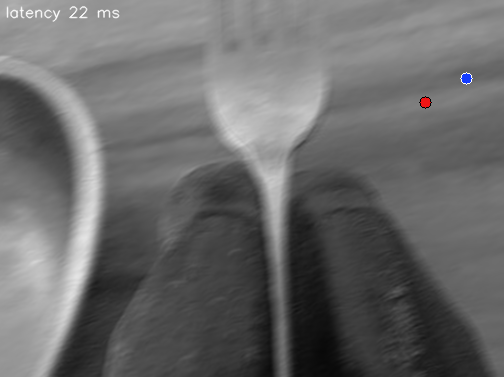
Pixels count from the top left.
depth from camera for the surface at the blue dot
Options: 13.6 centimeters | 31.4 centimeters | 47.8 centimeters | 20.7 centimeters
13.6 centimeters
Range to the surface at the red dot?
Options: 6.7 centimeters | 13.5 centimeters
13.5 centimeters
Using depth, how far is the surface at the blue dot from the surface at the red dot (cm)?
1.1 centimeters
